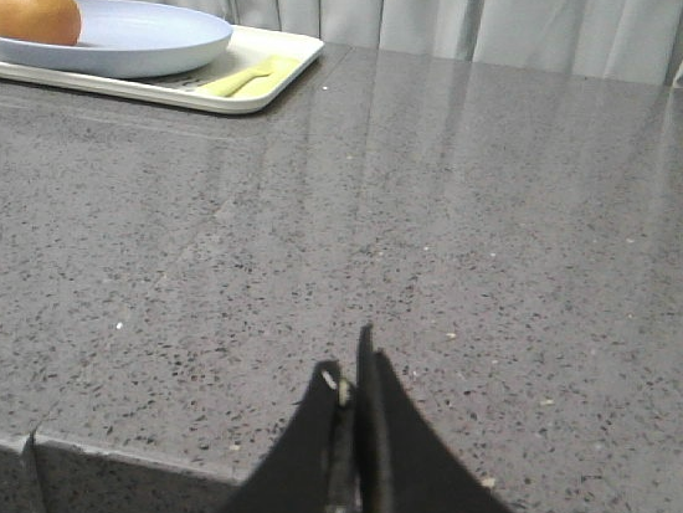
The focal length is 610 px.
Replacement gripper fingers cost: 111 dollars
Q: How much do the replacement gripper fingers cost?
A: 111 dollars
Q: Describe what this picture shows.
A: A dark gripper points over a speckled grey countertop, with a cream tray at the back left holding a pale blue dish, a round orange item and a yellow utensil.
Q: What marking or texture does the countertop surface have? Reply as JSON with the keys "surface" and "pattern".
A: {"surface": "countertop", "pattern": "speckled"}
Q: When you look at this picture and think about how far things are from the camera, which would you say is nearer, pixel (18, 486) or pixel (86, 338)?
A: Pixel (18, 486).
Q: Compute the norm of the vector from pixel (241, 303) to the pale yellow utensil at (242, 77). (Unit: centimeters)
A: 32.8 cm.
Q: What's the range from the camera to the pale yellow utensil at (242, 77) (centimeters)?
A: 53.2 cm.
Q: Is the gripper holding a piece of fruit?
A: No, it isn't.
